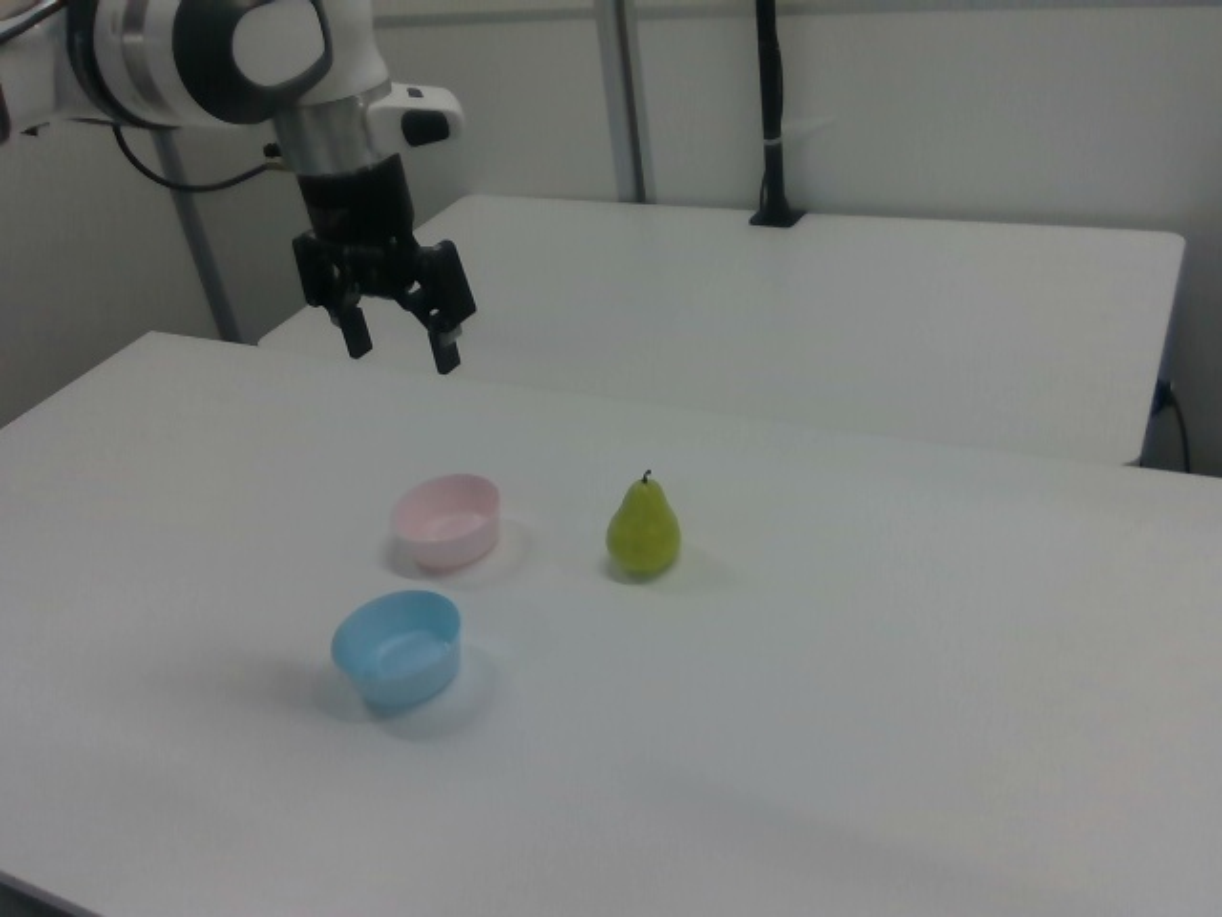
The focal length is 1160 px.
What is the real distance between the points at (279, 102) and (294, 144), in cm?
7.5
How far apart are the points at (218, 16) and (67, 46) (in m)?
0.116
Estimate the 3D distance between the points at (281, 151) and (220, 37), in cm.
14.0
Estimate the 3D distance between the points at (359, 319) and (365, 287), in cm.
5.7
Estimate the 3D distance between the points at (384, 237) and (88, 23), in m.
0.228
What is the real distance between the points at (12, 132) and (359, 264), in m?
0.250
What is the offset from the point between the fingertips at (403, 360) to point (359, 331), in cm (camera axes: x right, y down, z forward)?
-3.8, -2.4, 1.3
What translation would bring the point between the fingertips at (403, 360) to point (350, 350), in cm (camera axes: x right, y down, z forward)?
-4.5, -0.9, 1.1
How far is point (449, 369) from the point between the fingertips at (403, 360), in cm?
5.0
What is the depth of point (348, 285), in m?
0.884
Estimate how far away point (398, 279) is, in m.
0.861
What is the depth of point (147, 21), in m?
0.677
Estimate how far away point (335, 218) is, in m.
0.823
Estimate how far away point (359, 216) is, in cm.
82.2
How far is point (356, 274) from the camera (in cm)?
87.8
